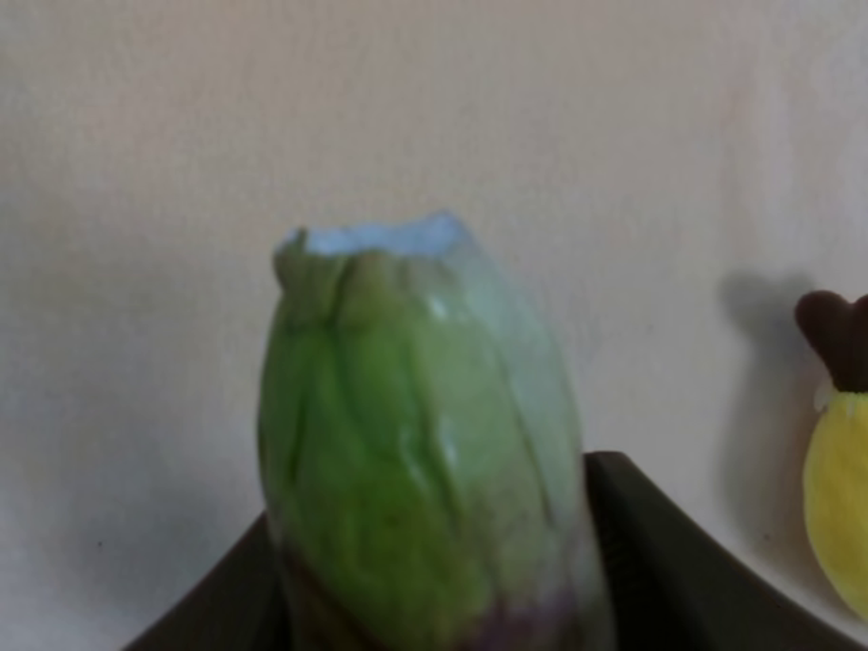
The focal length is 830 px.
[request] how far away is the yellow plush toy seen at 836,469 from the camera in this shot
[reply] About 0.216 m from the camera.
